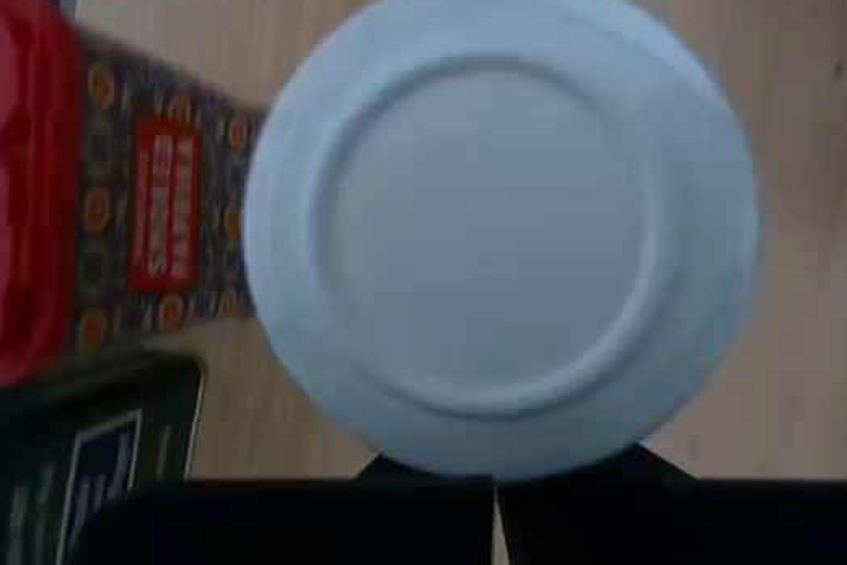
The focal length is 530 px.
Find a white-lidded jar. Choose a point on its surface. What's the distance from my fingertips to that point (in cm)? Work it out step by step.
Where the fingertips would meet: at (492, 368), depth ≈ 11.0 cm
White-lidded jar: at (499, 223), depth ≈ 6.4 cm
Ahead = object depth - fingertip depth = 6.4 - 11.0 = -4.6 cm
Right of the fingertips ≈ -0.3 cm
Down from the fingertips ≈ -2.5 cm
Total distance = √(ahead² + right² + down²) = √((-4.6)² + (-0.3)² + (-2.5)²) = 5.2 cm
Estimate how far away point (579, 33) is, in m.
0.063
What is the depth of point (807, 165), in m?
0.266
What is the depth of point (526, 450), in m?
0.064
